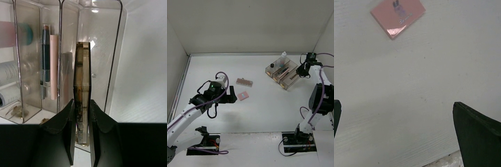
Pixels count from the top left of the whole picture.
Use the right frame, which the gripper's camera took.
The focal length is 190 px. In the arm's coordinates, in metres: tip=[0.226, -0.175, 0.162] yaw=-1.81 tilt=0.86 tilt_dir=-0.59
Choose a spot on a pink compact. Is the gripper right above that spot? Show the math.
Pink compact: at (398, 10)
Spot straight below the gripper: (363, 86)
Error right in the picture ≈ 0.050 m
Error up in the picture ≈ 0.115 m
Picture right, in the arm's axes = (cos(yaw), sin(yaw)) = (cos(-1.81), sin(-1.81)) = (-0.237, -0.972)
Picture up, in the arm's axes = (-sin(yaw), cos(yaw)) = (0.972, -0.237)
Move = error right × picture right + error up × picture up = 0.050 × (-0.237, -0.972) + 0.115 × (0.972, -0.237) = (0.100, -0.076) m
New position = tip + move = (0.226, -0.175) + (0.100, -0.076) = (0.326, -0.251) m
Distance to move = √(0.100² + (-0.076)²) = 0.126 m
Lined up (within 0.02 m)? 0.126 ≥ 0.02, so no
